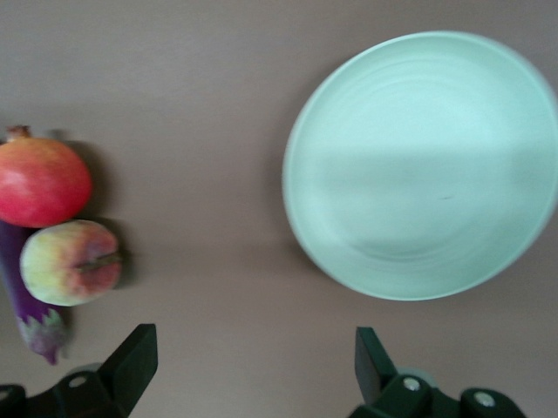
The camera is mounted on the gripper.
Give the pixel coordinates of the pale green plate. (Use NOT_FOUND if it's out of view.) (418, 165)
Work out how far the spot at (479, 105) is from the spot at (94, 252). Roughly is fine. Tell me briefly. About 36 centimeters.
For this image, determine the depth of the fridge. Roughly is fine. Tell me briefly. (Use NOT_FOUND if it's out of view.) NOT_FOUND
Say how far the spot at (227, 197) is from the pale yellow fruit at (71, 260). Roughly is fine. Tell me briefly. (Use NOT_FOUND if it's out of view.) About 15 centimeters, straight-line.
